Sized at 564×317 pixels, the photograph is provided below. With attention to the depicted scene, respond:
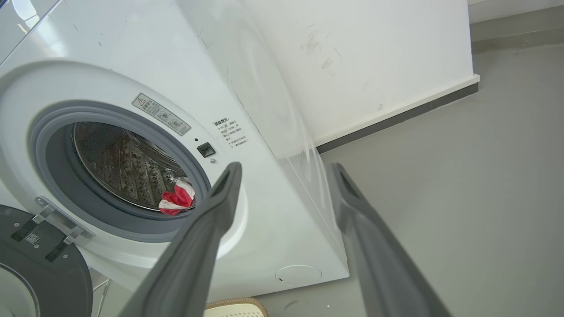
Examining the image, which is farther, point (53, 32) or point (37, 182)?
point (37, 182)

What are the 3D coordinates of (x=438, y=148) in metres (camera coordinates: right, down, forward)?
(0.550, -0.025, 0.748)

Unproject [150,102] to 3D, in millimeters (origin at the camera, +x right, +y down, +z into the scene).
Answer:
(-188, -78, 314)

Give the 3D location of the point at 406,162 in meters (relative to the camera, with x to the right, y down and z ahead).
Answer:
(0.450, 0.022, 0.769)

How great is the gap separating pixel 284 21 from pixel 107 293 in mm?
1470

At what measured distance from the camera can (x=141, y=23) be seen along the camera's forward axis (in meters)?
0.242

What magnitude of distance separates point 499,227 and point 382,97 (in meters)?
0.578

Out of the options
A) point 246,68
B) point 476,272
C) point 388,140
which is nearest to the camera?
point 246,68

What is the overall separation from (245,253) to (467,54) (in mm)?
1005

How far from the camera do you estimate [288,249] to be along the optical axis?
47.7 centimetres

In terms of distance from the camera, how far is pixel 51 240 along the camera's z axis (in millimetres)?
443

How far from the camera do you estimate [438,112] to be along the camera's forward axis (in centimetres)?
88.6

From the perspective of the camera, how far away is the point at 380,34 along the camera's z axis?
0.762m

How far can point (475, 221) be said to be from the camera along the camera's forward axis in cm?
52.3

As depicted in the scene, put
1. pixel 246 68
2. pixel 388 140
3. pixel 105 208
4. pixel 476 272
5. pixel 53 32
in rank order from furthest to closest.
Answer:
pixel 388 140, pixel 105 208, pixel 476 272, pixel 246 68, pixel 53 32

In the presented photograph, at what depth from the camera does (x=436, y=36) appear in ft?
2.468

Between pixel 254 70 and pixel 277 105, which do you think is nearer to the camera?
pixel 254 70

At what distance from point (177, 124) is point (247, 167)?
12.5 centimetres

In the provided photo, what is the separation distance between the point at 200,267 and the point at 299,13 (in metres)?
0.858

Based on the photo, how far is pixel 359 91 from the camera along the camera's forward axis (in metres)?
0.880

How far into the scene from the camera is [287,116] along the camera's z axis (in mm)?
595

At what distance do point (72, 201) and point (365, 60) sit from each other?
0.959 metres

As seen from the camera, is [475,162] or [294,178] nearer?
[294,178]
